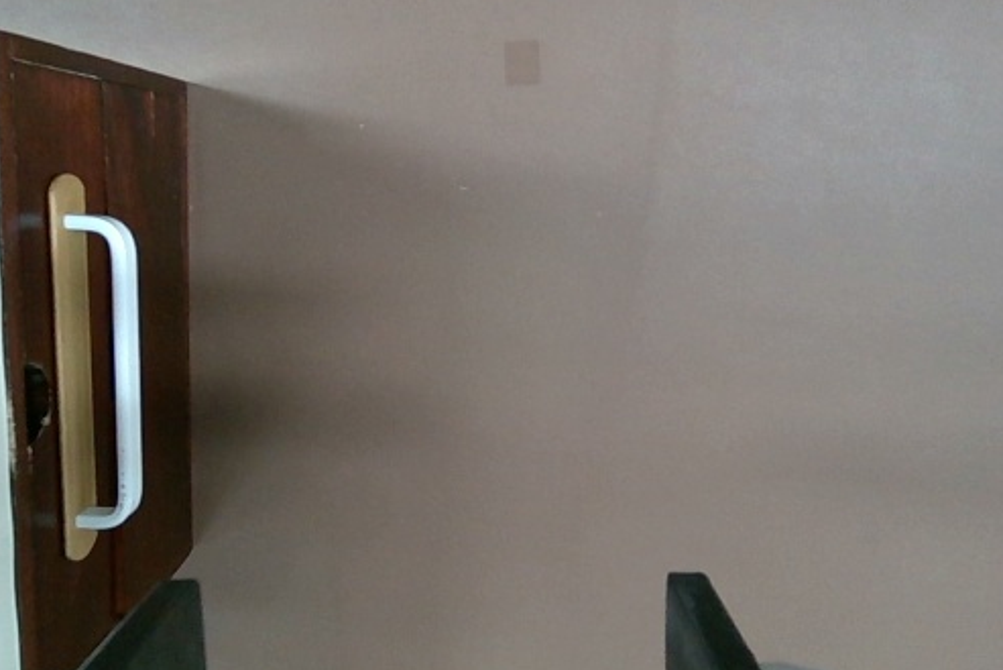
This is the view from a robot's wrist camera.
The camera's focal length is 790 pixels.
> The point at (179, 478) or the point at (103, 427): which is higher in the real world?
The point at (103, 427)
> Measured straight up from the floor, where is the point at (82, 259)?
Approximately 5.4 in
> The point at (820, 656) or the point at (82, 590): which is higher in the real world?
The point at (82, 590)
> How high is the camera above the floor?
Approximately 21.3 in
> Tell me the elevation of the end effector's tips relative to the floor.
Approximately 15.4 in
